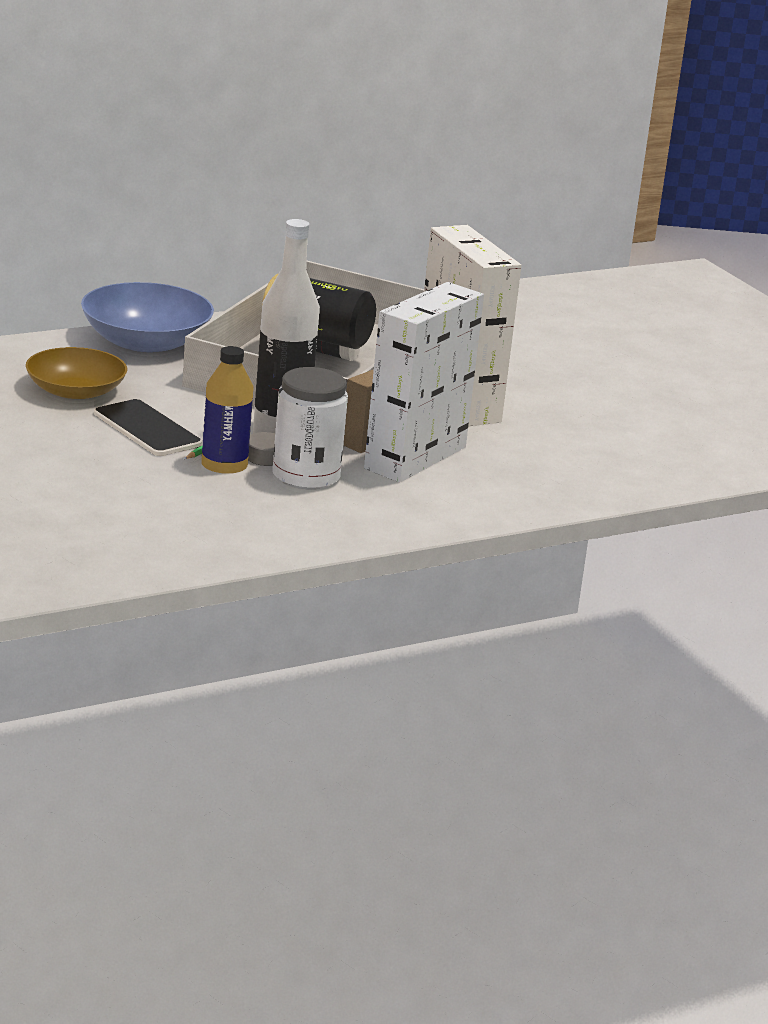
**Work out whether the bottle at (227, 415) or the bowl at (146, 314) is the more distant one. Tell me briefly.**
Probably the bowl.

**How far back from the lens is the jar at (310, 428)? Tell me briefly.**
I'd estimate 3.00 m.

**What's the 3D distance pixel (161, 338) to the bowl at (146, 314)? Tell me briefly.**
approx 0.16 m

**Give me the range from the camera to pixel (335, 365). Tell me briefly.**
The depth is 3.41 m.

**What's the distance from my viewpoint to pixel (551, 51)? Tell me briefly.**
Close to 3.92 m.

